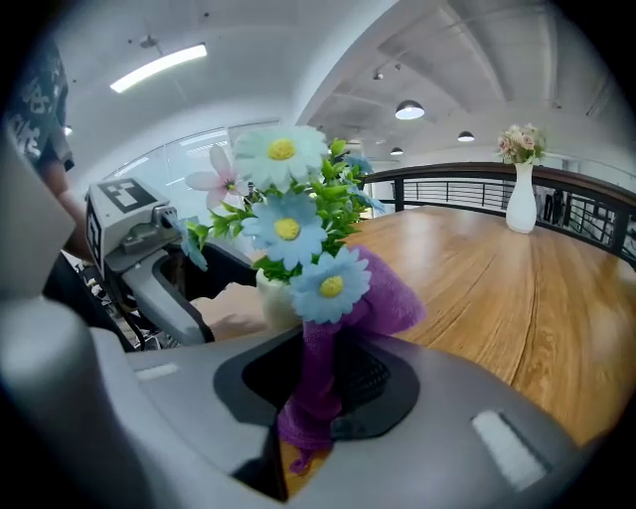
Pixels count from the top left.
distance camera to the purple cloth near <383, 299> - 10 cm
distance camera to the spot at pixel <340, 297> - 9 cm
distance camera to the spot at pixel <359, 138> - 445 cm
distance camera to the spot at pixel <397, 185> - 96 cm
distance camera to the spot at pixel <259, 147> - 7 cm
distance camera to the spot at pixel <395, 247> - 32 cm
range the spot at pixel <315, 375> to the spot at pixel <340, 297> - 6 cm
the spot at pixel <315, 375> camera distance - 9 cm
